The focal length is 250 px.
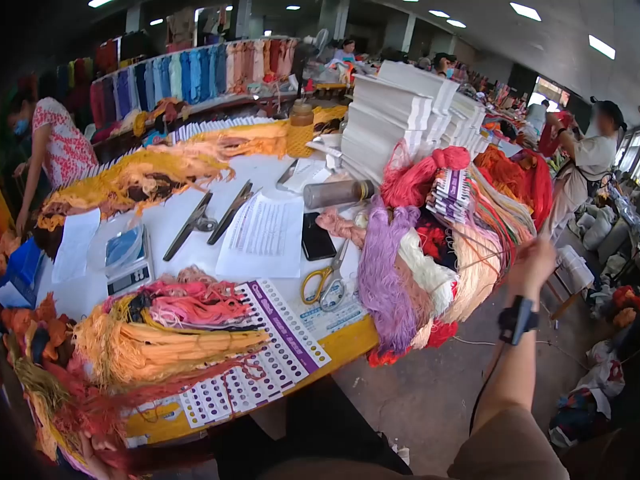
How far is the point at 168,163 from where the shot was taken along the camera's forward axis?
73.2 centimetres

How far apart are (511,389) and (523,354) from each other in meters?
0.058

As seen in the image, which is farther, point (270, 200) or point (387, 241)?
point (270, 200)

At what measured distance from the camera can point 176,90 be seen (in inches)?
68.37

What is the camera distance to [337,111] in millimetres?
1116

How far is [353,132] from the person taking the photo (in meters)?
0.753

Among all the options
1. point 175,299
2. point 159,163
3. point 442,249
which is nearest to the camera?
point 175,299

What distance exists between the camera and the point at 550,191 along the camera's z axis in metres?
0.990

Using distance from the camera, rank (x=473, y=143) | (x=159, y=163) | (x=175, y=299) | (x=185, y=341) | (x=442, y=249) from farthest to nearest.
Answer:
(x=473, y=143)
(x=159, y=163)
(x=442, y=249)
(x=175, y=299)
(x=185, y=341)

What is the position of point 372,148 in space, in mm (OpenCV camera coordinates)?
(155, -284, 711)

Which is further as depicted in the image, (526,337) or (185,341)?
(185,341)

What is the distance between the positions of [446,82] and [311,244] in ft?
1.900

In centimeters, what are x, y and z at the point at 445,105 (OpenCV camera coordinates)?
(35.6, -40.3, 57.9)

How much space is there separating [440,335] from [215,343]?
0.793m

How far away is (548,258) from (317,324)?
0.455m

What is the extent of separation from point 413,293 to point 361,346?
0.554 feet

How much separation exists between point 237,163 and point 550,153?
1.959 metres

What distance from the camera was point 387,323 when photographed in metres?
0.471

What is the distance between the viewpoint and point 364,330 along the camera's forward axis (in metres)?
0.488

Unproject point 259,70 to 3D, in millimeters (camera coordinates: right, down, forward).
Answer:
(-665, -1694, 2002)

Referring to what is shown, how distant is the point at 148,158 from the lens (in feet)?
2.258

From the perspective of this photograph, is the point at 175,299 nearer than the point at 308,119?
Yes

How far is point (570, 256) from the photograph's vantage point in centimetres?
115.2
